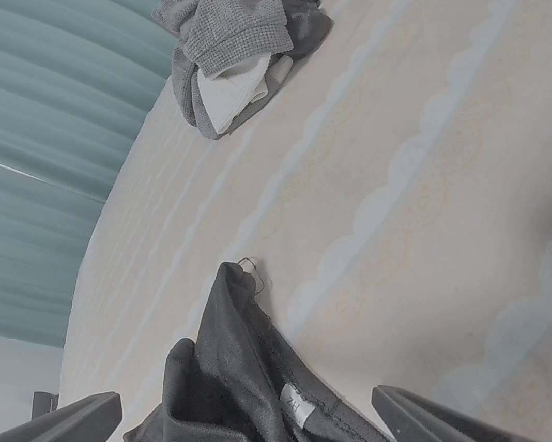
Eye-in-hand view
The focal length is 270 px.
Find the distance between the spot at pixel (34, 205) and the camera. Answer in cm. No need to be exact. 122 cm
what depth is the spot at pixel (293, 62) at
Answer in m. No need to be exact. 0.23 m
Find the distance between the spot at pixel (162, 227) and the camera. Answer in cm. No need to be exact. 33 cm
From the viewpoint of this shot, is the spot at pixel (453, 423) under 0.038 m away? no
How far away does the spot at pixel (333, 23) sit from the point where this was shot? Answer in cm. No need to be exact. 21 cm
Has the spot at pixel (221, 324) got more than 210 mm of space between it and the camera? no
